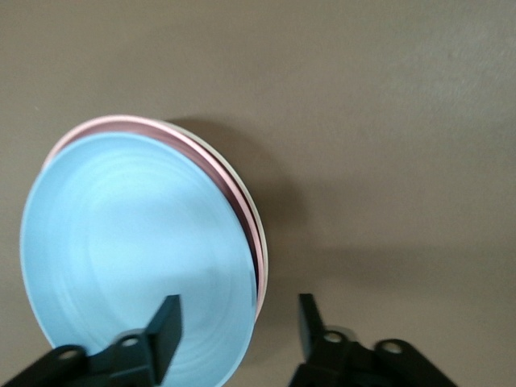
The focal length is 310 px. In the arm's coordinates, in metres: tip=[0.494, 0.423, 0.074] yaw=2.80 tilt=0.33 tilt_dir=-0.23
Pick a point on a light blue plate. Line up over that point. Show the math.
Light blue plate: at (127, 226)
Going straight down, the gripper lands at: (258, 283)
Gap right in the image: about -0.104 m
Gap up in the image: about 0.028 m
Image right, in the arm's axes = (cos(yaw), sin(yaw)) = (cos(2.80), sin(2.80)) = (-0.942, 0.335)
Image up, in the arm's axes = (-sin(yaw), cos(yaw)) = (-0.335, -0.942)
Move = gap right * image right + gap up * image up = -0.104 * (-0.942, 0.335) + 0.028 * (-0.335, -0.942) = (0.089, -0.061) m
Target = tip + move = (0.494, 0.423) + (0.089, -0.061) = (0.583, 0.362) m
Distance to move = sqrt(0.089^2 + (-0.061)^2) = 0.108 m
Lined up to begin with (within 0.02 m)? 0.108 >= 0.02, so no
